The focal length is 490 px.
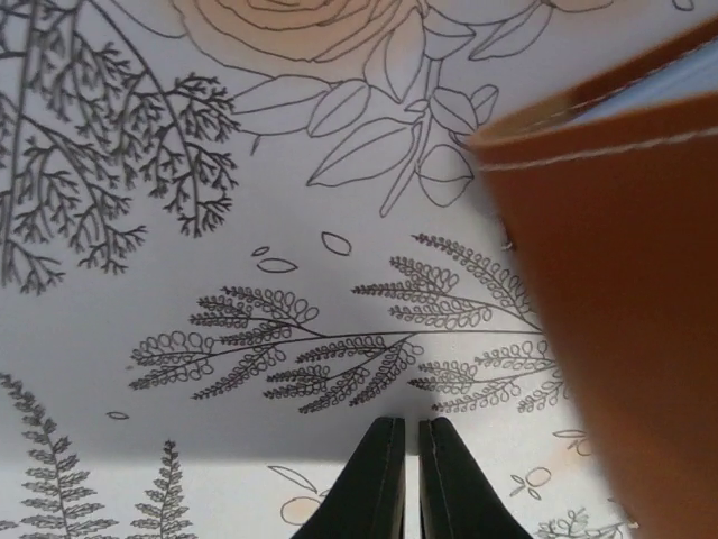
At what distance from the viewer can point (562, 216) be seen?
6.7cm

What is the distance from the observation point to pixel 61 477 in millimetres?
92

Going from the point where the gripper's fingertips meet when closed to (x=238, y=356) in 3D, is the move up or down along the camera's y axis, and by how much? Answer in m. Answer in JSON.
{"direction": "up", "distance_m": 0.019}

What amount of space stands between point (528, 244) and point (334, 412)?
0.047 meters

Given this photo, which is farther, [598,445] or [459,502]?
[598,445]

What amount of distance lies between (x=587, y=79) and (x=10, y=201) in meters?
0.088

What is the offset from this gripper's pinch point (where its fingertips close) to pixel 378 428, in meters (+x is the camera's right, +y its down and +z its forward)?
(-0.007, -0.006, -0.010)

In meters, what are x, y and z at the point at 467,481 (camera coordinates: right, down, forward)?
(0.015, 0.029, 0.065)

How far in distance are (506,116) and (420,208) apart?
0.020m

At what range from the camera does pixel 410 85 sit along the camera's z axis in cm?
7.2

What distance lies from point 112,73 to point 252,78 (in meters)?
0.018

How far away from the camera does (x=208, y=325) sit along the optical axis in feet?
0.274

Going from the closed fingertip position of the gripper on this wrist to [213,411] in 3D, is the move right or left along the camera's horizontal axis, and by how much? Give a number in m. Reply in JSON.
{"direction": "left", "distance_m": 0.037}

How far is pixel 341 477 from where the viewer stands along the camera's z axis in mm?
69

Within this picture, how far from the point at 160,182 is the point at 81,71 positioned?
17 mm

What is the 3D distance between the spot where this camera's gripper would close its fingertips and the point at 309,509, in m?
0.027

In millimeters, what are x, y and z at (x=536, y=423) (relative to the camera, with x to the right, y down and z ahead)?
(38, 33, 99)

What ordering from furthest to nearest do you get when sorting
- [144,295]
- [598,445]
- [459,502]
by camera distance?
[598,445], [144,295], [459,502]

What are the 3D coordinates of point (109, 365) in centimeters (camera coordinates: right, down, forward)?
(-4.1, 1.6, 8.5)

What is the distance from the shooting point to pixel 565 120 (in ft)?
0.248

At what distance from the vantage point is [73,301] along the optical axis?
0.262 feet

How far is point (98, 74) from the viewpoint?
6.8cm

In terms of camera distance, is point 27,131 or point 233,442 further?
point 233,442

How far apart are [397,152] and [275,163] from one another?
0.019 metres

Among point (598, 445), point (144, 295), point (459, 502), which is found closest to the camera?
point (459, 502)

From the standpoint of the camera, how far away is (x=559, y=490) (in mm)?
108
